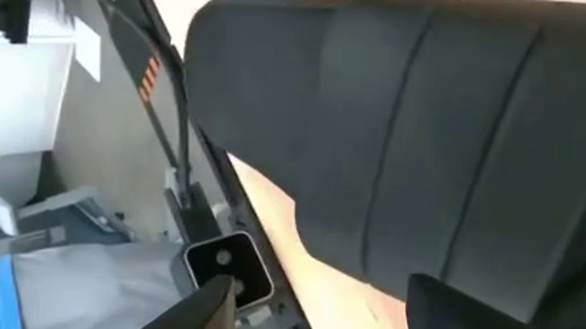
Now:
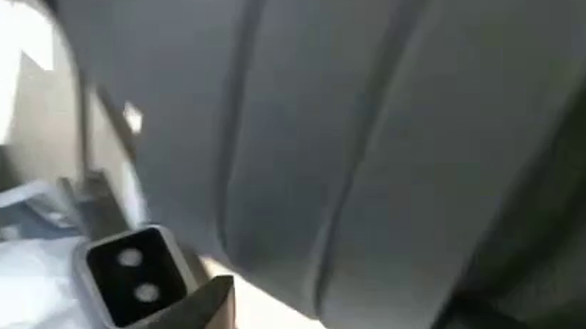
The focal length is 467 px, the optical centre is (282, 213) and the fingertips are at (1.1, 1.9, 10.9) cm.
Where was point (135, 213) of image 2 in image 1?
[225, 221]
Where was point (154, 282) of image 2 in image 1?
[240, 278]
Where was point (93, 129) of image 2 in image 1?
[189, 145]
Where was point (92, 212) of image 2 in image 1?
[189, 219]
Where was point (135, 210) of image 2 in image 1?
[225, 218]
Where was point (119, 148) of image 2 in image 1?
[211, 164]
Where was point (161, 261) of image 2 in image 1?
[246, 261]
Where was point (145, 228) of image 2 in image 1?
[235, 233]
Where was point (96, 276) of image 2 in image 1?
[196, 272]
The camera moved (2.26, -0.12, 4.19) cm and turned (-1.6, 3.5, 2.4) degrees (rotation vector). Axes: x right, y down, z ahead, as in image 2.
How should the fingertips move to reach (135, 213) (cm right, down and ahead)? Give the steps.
Same point in image 1: (225, 221)
Lens distortion: small
Corrected for the turn = (225, 221) rotated by (1.6, -3.5, -2.4) degrees = (196, 211)
Disparity in x = 196 - 135 = 61 px
Pixels from centre = 196 - 282 = -86 px
Depth = (focal length * move right - pixels from centre * move ahead) / disparity = (467 * 2.26 - (-86) * 4.19) / 61 = (1055.42 - (-360.34)) / 61 = 1415.76 / 61 = 23.2 cm
Right of the camera = (x - centre x) * depth / focal length = (135 - 282) * 23.2 / 467 = -7.3 cm
Down from the camera = (y - centre y) * depth / focal length = (213 - 213) * 23.2 / 467 = 0.0 cm
Offset = (right, down, depth) - fingertips = (-7.3, 0.0, 23.2) - (1.1, 1.9, 10.9) = (-8.4, -1.9, 12.3) cm
Between the fingers? no
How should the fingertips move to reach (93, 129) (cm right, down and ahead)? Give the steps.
Same point in image 1: (189, 145)
Lens distortion: small
Corrected for the turn = (189, 145) rotated by (1.6, -3.5, -2.4) degrees = (155, 135)
Disparity in x = 155 - 93 = 62 px
Pixels from centre = 155 - 282 = -127 px
Depth = (focal length * move right - pixels from centre * move ahead) / disparity = (467 * 2.26 - (-127) * 4.19) / 62 = (1055.42 - (-532.13)) / 62 = 1587.55 / 62 = 25.6 cm
Right of the camera = (x - centre x) * depth / focal length = (93 - 282) * 25.6 / 467 = -10.4 cm
Down from the camera = (y - centre y) * depth / focal length = (129 - 213) * 25.6 / 467 = -4.6 cm
Offset = (right, down, depth) - fingertips = (-10.4, -4.6, 25.6) - (1.1, 1.9, 10.9) = (-11.5, -6.5, 14.7) cm
Between the fingers? no
